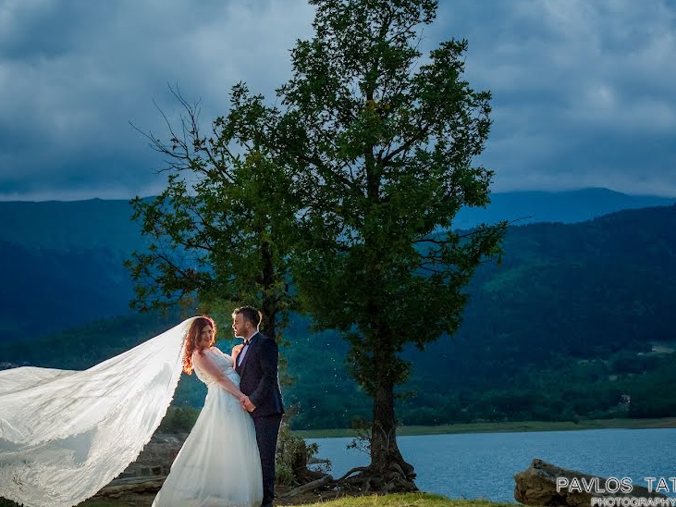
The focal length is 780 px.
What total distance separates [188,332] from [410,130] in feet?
34.7

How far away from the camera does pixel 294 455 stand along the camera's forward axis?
21335mm

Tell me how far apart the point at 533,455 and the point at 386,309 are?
135 ft

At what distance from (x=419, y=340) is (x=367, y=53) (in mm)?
7734

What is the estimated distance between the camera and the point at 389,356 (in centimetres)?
1955

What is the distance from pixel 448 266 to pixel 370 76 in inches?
213

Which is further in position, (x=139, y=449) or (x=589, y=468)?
(x=589, y=468)

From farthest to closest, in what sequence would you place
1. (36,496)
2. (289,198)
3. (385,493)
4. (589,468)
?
(589,468)
(289,198)
(385,493)
(36,496)

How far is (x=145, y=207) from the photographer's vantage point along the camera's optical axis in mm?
23170

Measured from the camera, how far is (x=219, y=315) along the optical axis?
21.6 meters

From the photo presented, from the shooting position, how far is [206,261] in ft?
76.9

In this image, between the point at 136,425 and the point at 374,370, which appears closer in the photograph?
the point at 136,425

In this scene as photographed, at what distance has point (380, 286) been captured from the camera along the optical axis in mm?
18869

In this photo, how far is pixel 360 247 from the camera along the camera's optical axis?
18.9 meters

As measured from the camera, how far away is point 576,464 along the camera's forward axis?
46.9 meters

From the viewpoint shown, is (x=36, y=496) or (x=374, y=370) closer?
(x=36, y=496)

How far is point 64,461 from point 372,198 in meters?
10.7

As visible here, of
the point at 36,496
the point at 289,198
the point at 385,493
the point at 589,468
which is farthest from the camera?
the point at 589,468

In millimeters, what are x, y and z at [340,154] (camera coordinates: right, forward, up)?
(69, 19516, 2479)

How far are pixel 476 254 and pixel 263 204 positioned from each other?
5726 millimetres

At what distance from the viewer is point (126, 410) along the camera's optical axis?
12214mm

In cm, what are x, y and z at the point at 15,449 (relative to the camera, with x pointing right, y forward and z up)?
(-499, 1190, -302)

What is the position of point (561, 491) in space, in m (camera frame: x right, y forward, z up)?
(3.90, 13.63, -4.16)
